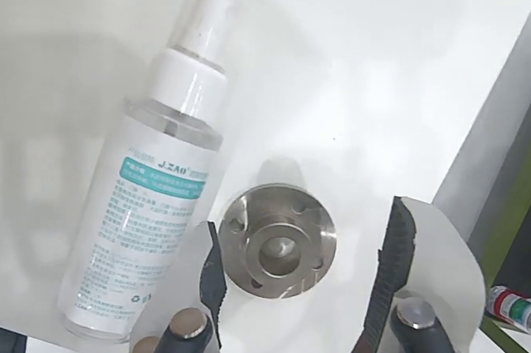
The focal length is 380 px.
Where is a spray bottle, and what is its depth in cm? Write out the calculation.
Position in the image: (154, 210)
Edges: (105, 142), (205, 181)
Size in pixels = sqrt((205 - 105)**2 + (181 - 142)**2) = 107 px
True size ~ 3.9 cm
Distance = focal length * true size / size in pixels = 380 * 3.9 / 107 = 13.9 cm
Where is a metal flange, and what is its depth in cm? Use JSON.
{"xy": [279, 251], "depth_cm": 17.2}
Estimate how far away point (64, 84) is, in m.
0.151
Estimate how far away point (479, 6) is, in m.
0.167
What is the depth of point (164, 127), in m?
0.136
